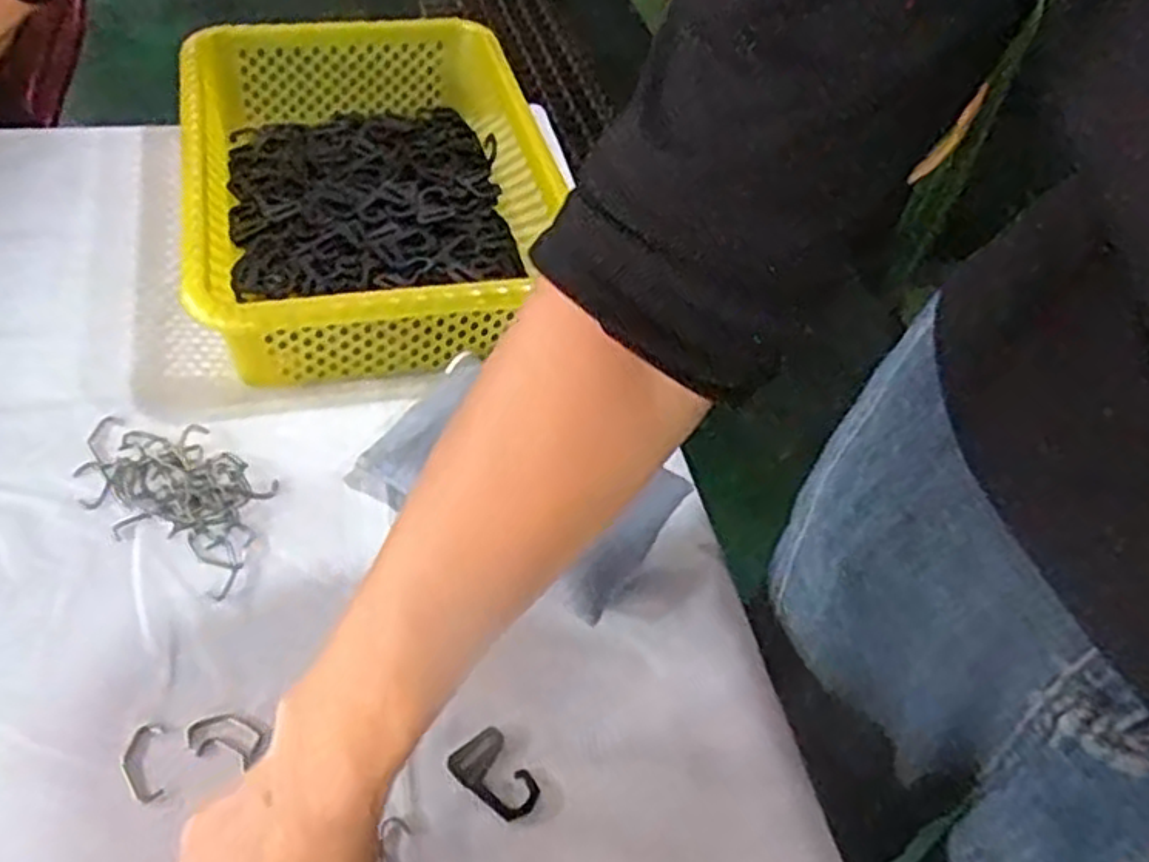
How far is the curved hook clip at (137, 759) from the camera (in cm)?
43.1
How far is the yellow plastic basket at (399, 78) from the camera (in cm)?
68.5
